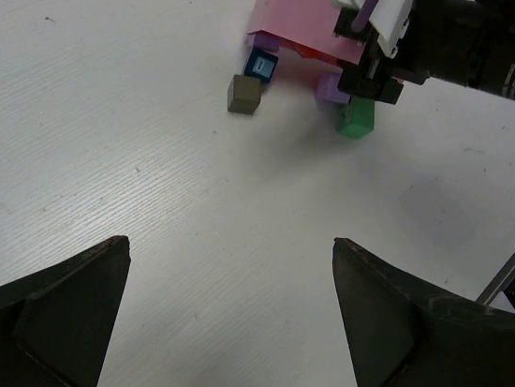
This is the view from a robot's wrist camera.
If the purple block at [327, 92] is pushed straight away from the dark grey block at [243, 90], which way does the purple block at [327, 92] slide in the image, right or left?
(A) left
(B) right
(B)
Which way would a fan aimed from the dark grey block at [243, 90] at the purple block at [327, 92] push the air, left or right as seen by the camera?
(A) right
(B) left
(A)
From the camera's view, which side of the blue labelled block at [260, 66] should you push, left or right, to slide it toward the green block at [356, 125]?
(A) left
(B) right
(A)
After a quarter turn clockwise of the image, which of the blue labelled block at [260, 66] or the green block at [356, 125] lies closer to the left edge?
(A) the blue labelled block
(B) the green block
(B)
